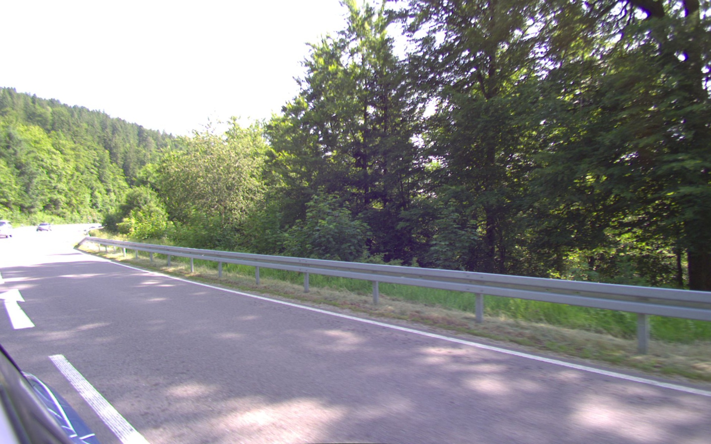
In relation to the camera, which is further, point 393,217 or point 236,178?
point 236,178

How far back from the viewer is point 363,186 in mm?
26053

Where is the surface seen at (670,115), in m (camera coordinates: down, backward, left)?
(-2.76, -9.90, -8.60)

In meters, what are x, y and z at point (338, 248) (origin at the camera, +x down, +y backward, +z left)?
(0.87, -11.77, 0.37)

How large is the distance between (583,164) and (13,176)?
92.1 m

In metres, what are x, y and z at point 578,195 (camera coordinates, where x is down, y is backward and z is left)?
(-0.76, -11.46, -7.10)

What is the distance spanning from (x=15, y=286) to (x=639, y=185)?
17357mm

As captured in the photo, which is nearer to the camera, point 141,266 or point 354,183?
point 141,266

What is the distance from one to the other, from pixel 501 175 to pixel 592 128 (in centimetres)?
439

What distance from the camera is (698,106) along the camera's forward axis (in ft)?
29.1

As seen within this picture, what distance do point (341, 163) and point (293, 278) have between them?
62.2 ft

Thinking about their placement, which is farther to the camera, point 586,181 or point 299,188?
point 299,188

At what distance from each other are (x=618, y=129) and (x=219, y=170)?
35832 millimetres

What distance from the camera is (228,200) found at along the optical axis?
3794 cm

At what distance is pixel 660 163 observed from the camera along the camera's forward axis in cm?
1093

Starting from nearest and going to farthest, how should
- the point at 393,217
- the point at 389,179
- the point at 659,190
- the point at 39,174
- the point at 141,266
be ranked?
the point at 659,190, the point at 141,266, the point at 389,179, the point at 393,217, the point at 39,174

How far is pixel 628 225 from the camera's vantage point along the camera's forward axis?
12.4m

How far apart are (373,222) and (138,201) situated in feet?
177

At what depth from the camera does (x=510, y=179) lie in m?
18.5

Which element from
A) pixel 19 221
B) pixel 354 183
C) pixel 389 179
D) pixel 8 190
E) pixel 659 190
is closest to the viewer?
pixel 659 190

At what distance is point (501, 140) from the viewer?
52.5 feet

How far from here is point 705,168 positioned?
10480mm

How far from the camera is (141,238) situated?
82.7 ft
